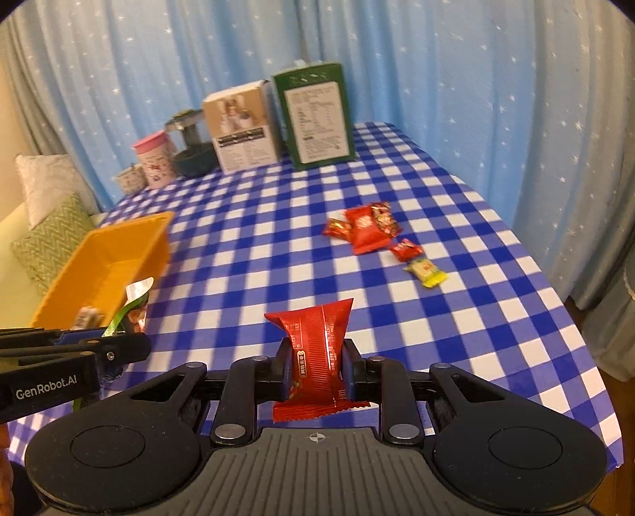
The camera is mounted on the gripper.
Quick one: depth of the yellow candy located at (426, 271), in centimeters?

approximately 31.5 cm

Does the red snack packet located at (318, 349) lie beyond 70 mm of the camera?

yes

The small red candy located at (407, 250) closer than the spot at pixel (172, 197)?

yes

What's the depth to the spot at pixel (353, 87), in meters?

approximately 0.699 m

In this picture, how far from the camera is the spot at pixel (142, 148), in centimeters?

approximately 62.4 cm

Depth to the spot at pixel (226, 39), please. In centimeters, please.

approximately 67.2 cm

